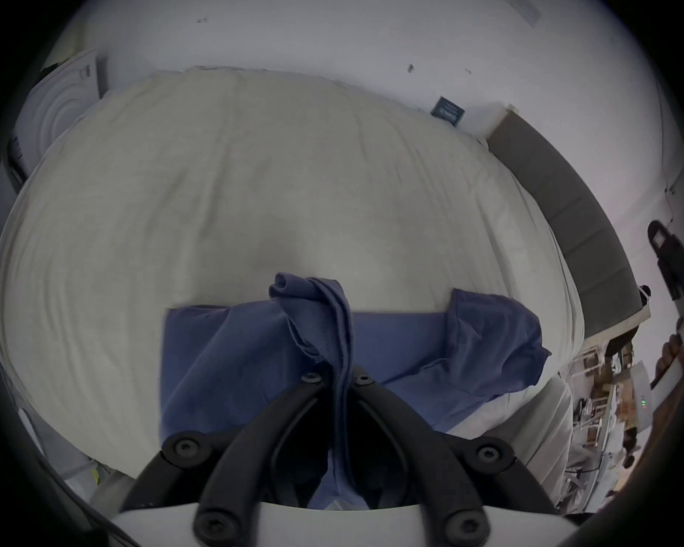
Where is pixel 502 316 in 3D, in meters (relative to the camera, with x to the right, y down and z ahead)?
(0.206, 0.055, 0.215)

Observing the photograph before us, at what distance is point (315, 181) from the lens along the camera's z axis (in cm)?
26.4

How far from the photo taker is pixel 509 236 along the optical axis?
16.16 inches

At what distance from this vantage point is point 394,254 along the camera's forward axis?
0.838ft

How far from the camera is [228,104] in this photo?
29.9 centimetres

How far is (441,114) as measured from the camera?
0.825 meters

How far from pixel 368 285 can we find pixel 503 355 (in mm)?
188

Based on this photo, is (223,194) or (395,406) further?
(223,194)

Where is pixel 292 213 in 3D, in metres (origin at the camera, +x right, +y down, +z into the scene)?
(-0.057, -0.069, 0.230)

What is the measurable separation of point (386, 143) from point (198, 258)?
412 millimetres

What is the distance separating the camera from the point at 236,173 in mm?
228

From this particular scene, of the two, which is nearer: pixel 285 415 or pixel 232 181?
pixel 285 415

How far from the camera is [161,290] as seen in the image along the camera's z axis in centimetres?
14.7

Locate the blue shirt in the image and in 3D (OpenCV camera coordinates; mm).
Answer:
(409,357), at (69, 85, 196)

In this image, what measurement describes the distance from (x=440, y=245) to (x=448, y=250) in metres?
0.016

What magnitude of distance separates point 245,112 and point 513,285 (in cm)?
63.9

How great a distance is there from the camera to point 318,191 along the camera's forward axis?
0.845 ft

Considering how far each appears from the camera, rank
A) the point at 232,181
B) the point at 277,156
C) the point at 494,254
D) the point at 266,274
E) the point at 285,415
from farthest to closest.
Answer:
the point at 494,254, the point at 277,156, the point at 232,181, the point at 266,274, the point at 285,415
